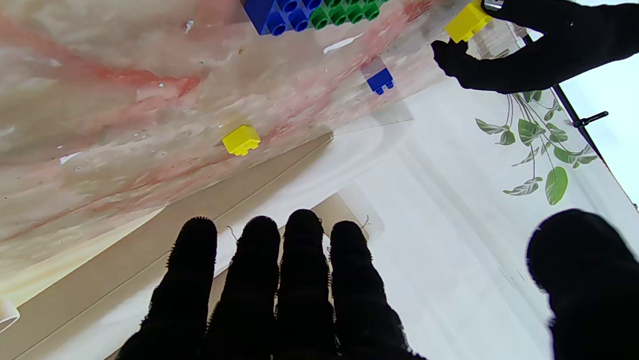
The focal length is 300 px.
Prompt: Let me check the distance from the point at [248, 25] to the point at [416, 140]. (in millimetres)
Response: 640 millimetres.

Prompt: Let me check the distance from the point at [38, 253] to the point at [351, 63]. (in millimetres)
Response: 447 millimetres.

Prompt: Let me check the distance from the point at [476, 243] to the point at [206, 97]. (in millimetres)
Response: 697 millimetres.

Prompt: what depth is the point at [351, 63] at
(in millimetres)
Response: 329 millimetres.

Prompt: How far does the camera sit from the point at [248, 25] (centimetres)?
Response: 18.1 centimetres.

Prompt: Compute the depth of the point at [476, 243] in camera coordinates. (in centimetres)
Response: 72.2 centimetres.

